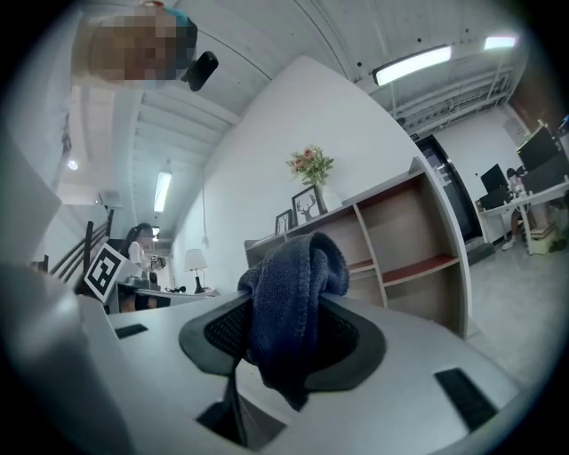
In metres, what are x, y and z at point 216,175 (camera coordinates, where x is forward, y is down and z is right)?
(1.534, -0.632, -0.852)

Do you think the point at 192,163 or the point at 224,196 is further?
the point at 192,163

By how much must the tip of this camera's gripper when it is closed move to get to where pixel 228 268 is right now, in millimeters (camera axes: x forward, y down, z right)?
(1058, 349, -505)

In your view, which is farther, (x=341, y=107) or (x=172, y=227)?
(x=172, y=227)

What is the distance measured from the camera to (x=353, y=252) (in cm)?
52.2

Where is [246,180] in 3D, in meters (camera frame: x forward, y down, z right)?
(1.071, -0.374, -0.312)

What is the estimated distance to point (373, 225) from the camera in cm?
47.4

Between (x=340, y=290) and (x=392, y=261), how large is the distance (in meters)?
0.489

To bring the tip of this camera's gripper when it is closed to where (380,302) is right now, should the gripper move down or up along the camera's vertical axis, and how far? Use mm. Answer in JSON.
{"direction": "down", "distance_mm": 255}

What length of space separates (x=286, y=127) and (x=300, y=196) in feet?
1.835

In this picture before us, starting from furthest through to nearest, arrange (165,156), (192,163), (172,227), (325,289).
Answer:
(172,227), (192,163), (165,156), (325,289)

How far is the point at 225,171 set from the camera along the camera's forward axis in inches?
54.12

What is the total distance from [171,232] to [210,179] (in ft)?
10.451

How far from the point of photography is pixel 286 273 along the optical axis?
3.36 inches

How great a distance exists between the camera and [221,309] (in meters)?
0.067

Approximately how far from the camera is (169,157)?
158.4 cm

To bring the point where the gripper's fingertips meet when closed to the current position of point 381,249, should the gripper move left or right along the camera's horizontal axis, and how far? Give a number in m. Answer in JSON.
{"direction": "right", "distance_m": 0.385}

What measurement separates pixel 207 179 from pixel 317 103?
1.711 metres

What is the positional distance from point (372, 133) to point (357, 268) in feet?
1.938

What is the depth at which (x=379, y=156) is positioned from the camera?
463mm

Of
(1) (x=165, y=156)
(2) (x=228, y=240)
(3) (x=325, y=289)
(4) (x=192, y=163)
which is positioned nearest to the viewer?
(3) (x=325, y=289)

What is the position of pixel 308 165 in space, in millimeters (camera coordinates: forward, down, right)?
(519, -246, 102)

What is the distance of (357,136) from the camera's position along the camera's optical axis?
0.522 m

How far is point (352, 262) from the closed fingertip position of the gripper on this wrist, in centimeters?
51.9

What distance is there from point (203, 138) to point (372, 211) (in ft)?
7.391

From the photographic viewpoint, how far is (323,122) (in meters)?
0.643

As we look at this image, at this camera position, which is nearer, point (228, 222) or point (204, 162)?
point (228, 222)
